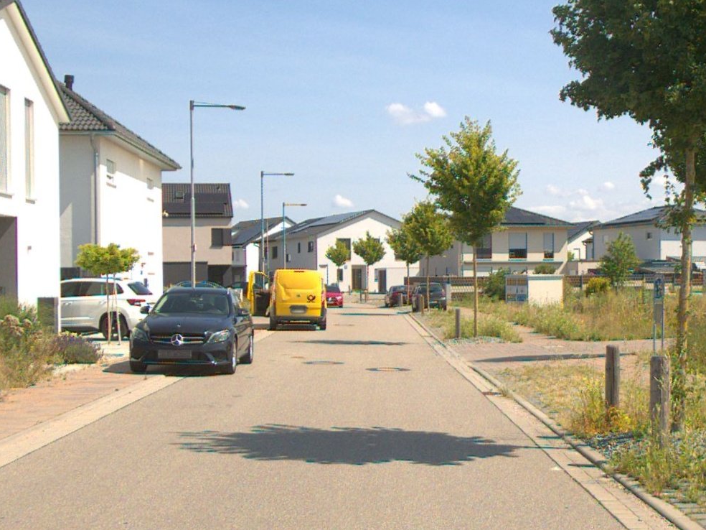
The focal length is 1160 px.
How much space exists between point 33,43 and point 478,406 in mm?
16913

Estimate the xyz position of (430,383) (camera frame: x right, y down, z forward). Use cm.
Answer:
(124, 181, 1844)

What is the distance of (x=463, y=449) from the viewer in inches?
434

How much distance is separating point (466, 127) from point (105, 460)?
74.4 feet

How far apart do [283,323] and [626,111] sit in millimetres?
30370

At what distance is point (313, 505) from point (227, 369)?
1222 centimetres

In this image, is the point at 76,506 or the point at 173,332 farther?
the point at 173,332

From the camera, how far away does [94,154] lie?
36.2 m

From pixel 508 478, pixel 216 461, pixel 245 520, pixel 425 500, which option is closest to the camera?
pixel 245 520

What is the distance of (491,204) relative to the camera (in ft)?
104

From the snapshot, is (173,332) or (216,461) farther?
(173,332)

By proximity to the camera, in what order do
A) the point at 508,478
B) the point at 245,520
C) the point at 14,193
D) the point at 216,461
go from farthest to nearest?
the point at 14,193
the point at 216,461
the point at 508,478
the point at 245,520

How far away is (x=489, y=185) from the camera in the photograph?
31.1 meters

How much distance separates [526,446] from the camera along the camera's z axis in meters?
11.2

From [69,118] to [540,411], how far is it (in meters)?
19.8

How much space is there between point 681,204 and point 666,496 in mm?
3681

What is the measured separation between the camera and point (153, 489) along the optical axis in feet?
28.9

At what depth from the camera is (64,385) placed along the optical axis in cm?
1751

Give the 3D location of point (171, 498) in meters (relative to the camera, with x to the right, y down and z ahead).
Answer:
(-1.31, 1.62, 8.48)

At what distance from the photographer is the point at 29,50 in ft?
91.4

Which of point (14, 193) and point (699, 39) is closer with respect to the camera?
point (699, 39)

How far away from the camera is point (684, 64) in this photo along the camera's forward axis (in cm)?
1004

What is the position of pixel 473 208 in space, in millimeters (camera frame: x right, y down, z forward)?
(3309, -1465, 31615)
